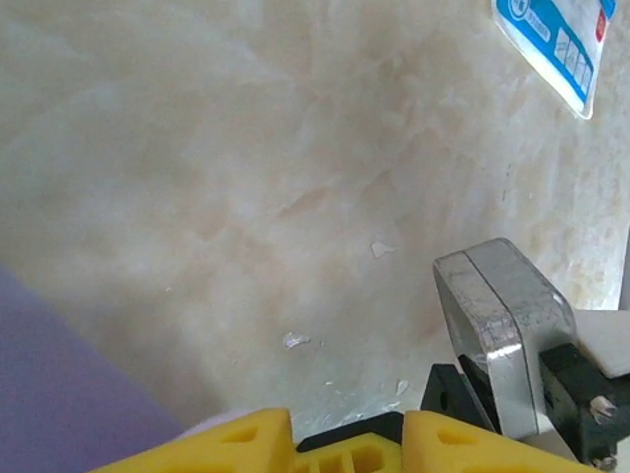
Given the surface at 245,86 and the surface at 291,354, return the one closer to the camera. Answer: the surface at 245,86
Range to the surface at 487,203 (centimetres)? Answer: 27.0 cm
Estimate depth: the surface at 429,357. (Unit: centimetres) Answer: 25.1 cm
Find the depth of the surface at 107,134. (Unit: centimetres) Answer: 12.1 cm
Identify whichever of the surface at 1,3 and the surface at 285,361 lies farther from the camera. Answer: the surface at 285,361
